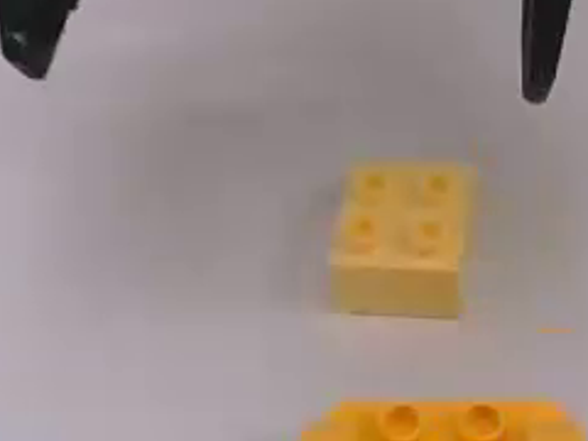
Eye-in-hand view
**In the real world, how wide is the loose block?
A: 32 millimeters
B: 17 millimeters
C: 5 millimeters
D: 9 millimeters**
A

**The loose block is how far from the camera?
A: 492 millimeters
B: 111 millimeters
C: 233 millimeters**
C

